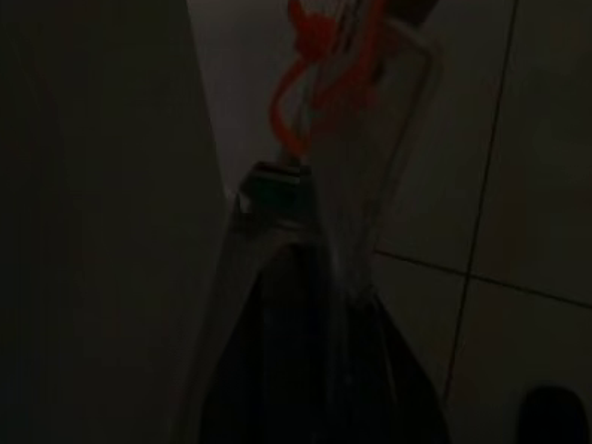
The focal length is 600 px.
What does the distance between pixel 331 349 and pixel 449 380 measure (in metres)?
0.633

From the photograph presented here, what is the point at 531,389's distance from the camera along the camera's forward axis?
0.667 meters

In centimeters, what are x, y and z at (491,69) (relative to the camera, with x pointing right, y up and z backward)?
(24.2, 19.0, -74.5)

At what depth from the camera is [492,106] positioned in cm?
73.2

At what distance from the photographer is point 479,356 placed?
0.675 metres

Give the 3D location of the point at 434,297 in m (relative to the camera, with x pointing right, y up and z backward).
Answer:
(0.155, -0.084, -0.684)

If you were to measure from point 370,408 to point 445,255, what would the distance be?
0.641m

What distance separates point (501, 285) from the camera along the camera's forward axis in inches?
27.14

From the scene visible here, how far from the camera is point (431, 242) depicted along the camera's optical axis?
0.693 metres

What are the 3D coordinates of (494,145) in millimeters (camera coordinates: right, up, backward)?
(236, 92, -721)

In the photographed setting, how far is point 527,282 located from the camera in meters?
0.692

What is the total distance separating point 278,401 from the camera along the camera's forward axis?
0.072m

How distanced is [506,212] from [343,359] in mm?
673

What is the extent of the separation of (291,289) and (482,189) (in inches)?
26.04

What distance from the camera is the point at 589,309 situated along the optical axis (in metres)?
0.689

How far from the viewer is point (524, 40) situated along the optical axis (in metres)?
0.760
